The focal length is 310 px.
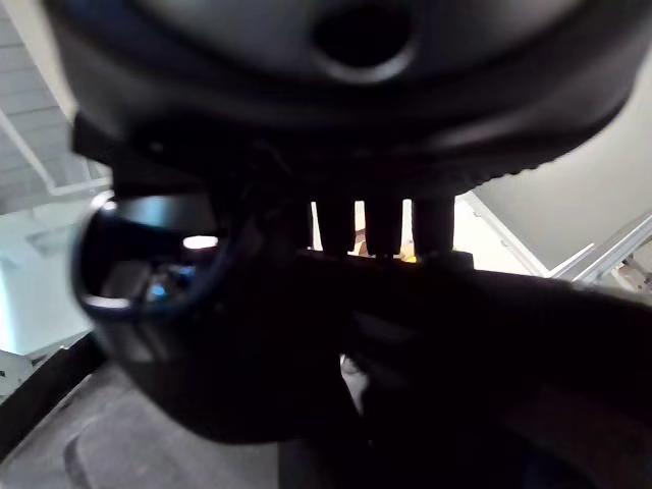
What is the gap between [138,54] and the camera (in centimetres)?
4.5

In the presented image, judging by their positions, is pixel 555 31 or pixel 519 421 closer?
pixel 555 31

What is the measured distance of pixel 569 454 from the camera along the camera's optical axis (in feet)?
0.246

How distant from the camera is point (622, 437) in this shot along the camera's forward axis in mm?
68

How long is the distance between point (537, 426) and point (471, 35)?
9.3 cm

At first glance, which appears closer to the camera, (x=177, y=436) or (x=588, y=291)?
(x=588, y=291)

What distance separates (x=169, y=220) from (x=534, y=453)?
105 millimetres

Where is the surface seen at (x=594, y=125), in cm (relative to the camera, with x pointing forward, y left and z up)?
(6.3, -5.4, 2.5)

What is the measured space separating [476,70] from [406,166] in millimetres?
19

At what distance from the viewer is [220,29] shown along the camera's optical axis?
0.141 feet

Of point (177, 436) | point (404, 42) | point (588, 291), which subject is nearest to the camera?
point (404, 42)

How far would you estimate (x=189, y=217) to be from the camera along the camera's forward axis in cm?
6.0

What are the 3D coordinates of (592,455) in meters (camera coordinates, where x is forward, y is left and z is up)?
(0.071, -0.061, -0.049)

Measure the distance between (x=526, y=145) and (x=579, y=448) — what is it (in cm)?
7.4

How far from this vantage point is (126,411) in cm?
17.4

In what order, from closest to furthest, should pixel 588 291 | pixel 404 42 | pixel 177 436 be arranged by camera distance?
pixel 404 42
pixel 588 291
pixel 177 436

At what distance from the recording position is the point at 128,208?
63 millimetres

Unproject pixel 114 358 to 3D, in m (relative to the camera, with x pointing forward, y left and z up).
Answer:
(0.063, 0.045, -0.022)

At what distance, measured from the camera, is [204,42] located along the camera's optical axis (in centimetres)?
4.3

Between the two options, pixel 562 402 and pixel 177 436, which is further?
pixel 177 436

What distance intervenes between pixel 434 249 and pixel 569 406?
0.176ft

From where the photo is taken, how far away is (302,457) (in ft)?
0.234

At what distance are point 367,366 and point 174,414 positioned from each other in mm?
47
